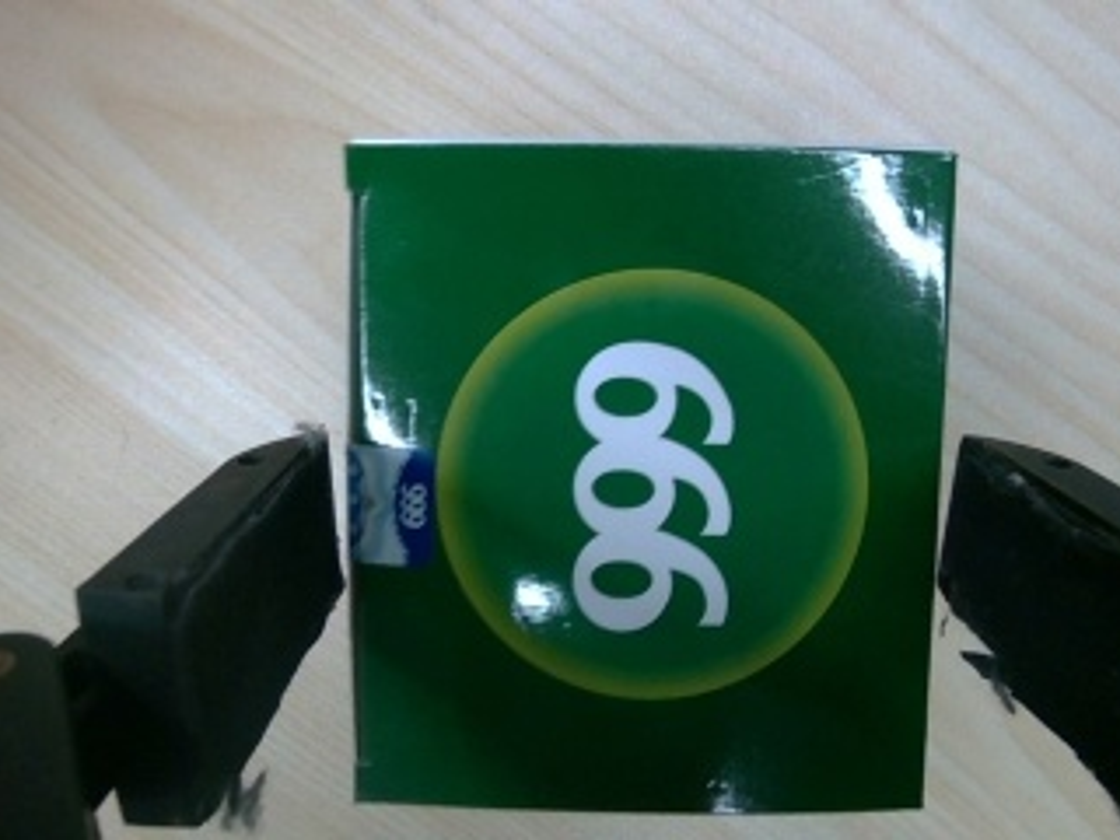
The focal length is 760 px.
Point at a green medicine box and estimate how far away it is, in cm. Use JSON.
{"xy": [649, 313], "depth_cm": 8.2}
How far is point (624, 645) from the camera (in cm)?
8.6
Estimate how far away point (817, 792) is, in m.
0.088
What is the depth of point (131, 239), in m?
0.168
